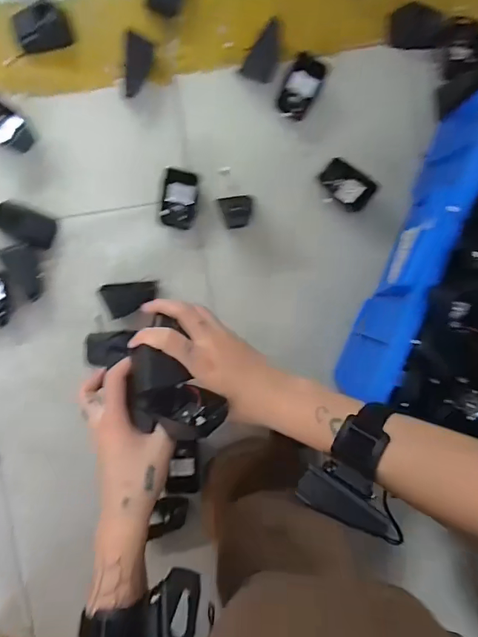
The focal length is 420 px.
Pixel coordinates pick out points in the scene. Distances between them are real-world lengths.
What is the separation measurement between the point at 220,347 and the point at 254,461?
0.218 m

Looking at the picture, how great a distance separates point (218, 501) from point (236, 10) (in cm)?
60.0

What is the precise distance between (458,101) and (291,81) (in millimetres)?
201

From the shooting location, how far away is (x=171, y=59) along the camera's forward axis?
504mm

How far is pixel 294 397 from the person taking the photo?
1.179 feet

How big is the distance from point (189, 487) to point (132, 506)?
0.564ft

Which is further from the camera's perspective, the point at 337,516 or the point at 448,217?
the point at 448,217

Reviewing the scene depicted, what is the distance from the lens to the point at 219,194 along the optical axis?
1.662 ft

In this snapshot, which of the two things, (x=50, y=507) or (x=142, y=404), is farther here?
(x=50, y=507)

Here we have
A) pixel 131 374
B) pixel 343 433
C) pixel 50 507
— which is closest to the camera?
pixel 343 433

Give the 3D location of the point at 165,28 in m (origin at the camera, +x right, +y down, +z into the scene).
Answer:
(-0.089, -0.353, 0.497)

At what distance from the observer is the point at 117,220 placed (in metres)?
0.507

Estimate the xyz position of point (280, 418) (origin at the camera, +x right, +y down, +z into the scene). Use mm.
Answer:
(34, 83, 355)

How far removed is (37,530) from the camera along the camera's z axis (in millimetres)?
565

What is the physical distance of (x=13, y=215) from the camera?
47.3 cm

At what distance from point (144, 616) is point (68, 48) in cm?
59.6

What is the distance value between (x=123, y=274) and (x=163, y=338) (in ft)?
0.648

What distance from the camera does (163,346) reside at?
355 mm

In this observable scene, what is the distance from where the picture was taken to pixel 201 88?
0.506 meters

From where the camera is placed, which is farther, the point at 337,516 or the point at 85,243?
the point at 85,243

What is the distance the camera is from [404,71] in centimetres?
50.5

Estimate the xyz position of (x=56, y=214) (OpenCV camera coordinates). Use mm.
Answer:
(-224, -128, 508)

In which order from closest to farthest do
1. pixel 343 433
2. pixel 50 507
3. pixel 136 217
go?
pixel 343 433 → pixel 136 217 → pixel 50 507
